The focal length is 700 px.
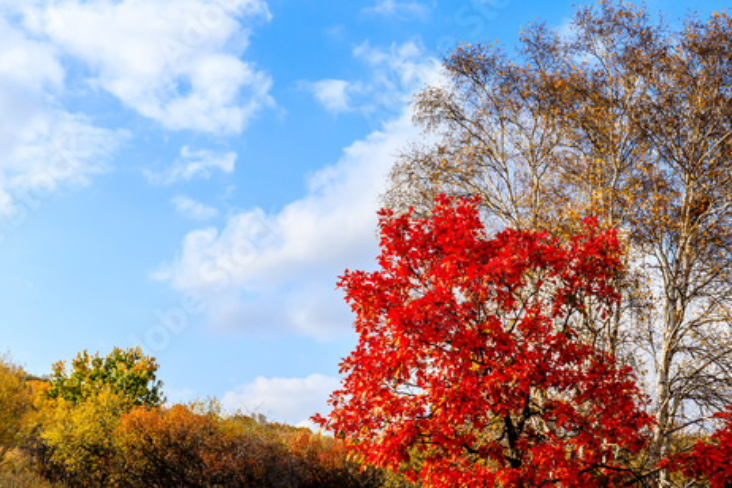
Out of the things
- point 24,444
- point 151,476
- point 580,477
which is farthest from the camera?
point 24,444

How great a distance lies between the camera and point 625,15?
1456cm

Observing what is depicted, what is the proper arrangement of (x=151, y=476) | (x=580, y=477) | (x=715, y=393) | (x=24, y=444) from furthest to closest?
(x=24, y=444), (x=151, y=476), (x=715, y=393), (x=580, y=477)

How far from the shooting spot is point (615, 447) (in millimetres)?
10480

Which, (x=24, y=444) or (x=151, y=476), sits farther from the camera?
(x=24, y=444)

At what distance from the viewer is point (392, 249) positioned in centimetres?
1088

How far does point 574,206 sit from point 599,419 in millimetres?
4894

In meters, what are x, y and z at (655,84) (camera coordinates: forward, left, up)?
(14.05, -5.61, 3.04)

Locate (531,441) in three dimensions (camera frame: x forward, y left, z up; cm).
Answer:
(1063, -254, -307)

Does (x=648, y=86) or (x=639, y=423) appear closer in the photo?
(x=639, y=423)

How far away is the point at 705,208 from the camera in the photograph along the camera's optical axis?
44.1 feet

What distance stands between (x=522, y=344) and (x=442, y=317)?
120 cm

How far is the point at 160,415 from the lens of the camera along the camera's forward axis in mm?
20690

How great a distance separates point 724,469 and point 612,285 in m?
3.25

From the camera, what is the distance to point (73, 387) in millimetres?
31018

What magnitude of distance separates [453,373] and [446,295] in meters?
1.14

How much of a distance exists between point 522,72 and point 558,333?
694 centimetres

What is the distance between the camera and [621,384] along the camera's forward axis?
9.84 metres

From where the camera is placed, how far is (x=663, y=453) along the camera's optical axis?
12625 mm

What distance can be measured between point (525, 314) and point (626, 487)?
3141mm

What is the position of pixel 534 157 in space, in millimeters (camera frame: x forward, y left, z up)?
(14816, -3493, 1736)

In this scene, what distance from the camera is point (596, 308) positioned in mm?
12453

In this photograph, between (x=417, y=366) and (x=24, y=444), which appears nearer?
(x=417, y=366)
